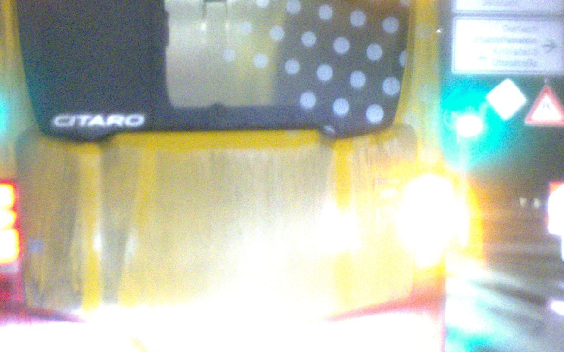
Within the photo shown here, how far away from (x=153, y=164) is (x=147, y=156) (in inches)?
2.5

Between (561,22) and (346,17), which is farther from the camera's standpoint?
(561,22)

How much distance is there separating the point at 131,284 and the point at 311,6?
1.69 metres

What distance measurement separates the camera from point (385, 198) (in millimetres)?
8173

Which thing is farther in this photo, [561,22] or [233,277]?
[561,22]

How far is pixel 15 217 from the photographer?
805cm

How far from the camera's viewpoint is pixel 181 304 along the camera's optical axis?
318 inches

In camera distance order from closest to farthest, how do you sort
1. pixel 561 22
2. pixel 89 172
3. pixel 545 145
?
1. pixel 89 172
2. pixel 545 145
3. pixel 561 22

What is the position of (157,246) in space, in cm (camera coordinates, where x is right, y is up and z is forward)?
(-63, -36, 807)

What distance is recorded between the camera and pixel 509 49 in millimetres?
30957

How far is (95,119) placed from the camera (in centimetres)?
803

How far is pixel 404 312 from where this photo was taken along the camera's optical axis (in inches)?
323

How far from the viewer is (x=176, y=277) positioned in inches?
318

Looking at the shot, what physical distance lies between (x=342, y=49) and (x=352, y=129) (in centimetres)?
41

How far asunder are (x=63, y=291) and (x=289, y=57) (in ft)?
5.44

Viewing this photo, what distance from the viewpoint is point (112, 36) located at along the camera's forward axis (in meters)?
8.09

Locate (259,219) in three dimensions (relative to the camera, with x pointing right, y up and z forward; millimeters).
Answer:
(-116, -222, 8114)

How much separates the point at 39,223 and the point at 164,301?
755 millimetres

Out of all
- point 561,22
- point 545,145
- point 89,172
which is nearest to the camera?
point 89,172

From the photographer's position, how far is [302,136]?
26.7 feet

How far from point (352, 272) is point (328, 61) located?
108 centimetres

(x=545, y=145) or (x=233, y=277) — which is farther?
(x=545, y=145)

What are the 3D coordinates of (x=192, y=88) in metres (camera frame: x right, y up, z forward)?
(-0.46, 0.44, 8.09)
